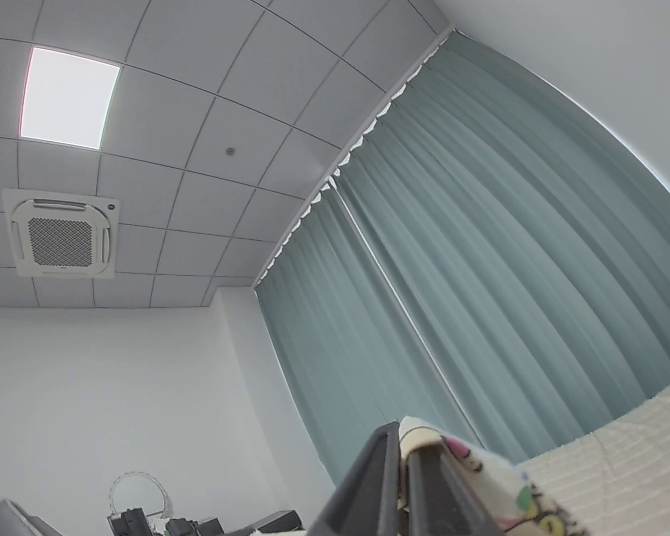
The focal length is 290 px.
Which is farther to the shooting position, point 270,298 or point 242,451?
point 270,298

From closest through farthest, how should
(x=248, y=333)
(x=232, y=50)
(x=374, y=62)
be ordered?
(x=232, y=50), (x=374, y=62), (x=248, y=333)

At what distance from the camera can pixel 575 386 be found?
1.058 m

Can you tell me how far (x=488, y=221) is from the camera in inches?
58.90

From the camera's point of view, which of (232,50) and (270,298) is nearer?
(232,50)

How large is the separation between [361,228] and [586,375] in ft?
5.945

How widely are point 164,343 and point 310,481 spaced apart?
6.657ft

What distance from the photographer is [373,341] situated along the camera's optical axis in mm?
2075

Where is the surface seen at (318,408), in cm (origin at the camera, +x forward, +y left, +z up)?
(250.6, 19.0, -128.7)

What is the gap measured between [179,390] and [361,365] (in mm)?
1903

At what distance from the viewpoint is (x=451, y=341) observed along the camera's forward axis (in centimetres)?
161.9

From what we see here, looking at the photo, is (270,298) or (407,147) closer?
(407,147)

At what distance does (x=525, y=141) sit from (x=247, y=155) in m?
1.916

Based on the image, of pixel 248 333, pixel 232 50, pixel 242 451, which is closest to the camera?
pixel 232 50

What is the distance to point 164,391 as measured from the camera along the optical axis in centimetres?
255.1

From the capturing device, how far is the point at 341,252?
7.849 ft

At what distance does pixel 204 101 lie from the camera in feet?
5.432

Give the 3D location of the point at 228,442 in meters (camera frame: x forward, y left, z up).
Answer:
(2.505, 1.100, -1.659)

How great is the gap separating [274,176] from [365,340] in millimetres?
1526

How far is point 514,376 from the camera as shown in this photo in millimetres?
1307

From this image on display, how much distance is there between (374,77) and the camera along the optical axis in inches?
76.00

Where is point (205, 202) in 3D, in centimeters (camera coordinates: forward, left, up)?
(230.3, 108.1, 52.9)

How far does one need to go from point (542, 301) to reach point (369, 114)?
1926mm
